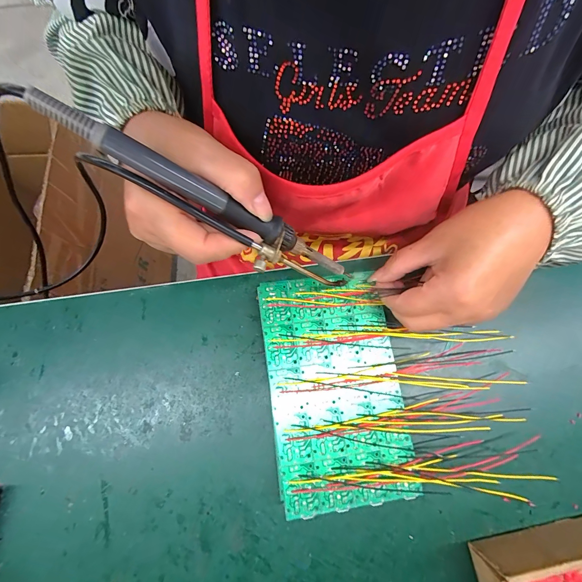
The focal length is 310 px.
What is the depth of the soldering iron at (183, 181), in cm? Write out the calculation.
Edge pixels: (24, 90), (343, 284)
Real size across the line of sight ≈ 22.7 cm
Size in pixels = √((343 − 24)² + (284 − 90)²) = 373 px
Depth = focal length × real size / size in pixels = 310 × 22.7 / 373 = 18.9 cm
